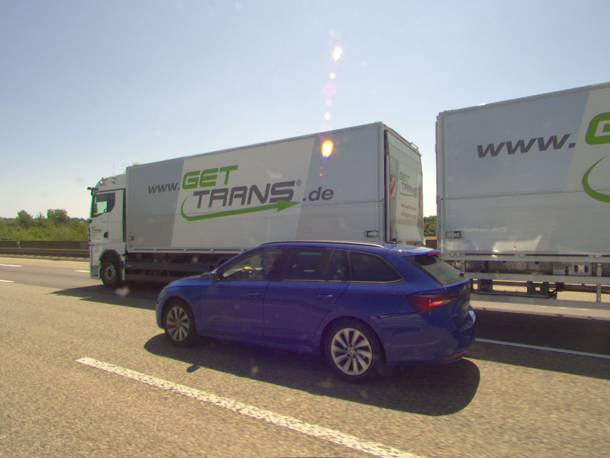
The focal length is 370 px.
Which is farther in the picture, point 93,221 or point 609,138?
point 93,221

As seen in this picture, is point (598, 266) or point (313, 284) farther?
point (598, 266)

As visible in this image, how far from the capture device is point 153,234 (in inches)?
423

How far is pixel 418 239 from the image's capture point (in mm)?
8363

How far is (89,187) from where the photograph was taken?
40.2ft

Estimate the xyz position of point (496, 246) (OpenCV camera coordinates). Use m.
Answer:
(3.21, 0.29, 6.25)

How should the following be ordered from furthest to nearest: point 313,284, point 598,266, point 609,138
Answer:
point 598,266 → point 609,138 → point 313,284

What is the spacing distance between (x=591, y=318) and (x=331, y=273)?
6.14 metres

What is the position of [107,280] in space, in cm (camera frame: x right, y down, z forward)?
(-626, 157, 1193)

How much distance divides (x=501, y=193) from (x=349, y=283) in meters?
3.70

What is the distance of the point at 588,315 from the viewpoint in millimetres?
7375

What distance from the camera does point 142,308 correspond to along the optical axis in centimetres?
833

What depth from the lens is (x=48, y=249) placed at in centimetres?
3109

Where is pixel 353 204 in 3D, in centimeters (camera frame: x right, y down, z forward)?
(97, -48, 750)

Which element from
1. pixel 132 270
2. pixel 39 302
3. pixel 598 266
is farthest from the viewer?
pixel 132 270

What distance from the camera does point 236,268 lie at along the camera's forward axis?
16.2 feet

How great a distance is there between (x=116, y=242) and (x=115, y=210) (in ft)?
3.15

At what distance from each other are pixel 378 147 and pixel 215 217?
464cm

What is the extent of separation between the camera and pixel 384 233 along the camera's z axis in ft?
23.4

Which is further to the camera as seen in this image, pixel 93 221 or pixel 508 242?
pixel 93 221

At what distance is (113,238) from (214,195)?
4579 mm

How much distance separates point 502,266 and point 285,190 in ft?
14.9

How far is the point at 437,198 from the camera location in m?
6.53
